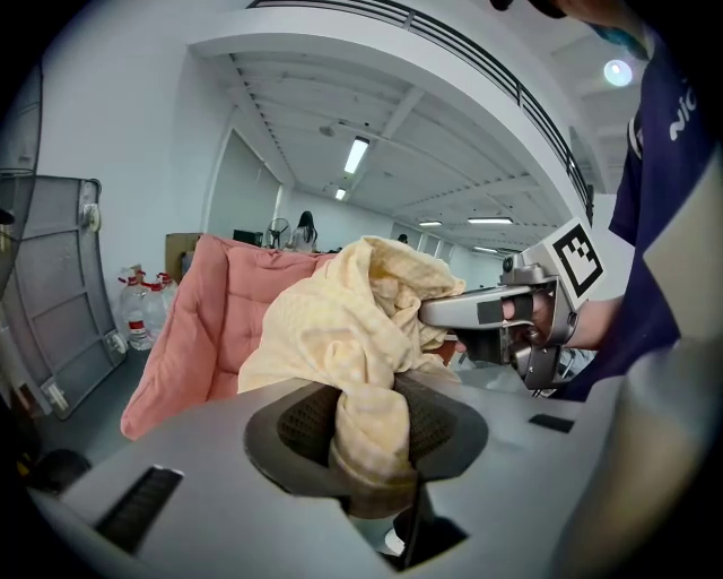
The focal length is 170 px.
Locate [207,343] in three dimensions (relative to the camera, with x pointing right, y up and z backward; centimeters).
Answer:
(-54.0, -19.8, -46.2)

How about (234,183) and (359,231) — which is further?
(359,231)

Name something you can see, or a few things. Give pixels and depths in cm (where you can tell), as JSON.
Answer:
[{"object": "cloth", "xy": [367, 424]}, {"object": "chair", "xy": [216, 329], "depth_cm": 52.3}]

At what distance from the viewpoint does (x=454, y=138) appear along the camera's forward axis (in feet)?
5.451

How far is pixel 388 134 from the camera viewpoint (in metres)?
1.765

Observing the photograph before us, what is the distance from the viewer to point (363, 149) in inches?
81.09

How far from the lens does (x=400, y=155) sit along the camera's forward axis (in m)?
2.506

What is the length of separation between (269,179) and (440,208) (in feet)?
15.021

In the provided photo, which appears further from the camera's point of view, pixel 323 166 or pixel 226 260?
pixel 323 166

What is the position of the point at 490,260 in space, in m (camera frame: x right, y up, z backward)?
(4.892, 0.991, -5.584)

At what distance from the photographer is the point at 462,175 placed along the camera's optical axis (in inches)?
95.43

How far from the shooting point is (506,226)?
143.63 inches

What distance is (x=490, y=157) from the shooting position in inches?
66.96

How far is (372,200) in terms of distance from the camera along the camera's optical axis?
17.124ft

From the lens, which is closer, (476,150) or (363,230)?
(476,150)

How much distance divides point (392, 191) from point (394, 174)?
0.911m

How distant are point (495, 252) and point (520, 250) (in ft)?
2.973

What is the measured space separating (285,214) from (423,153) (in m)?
4.488
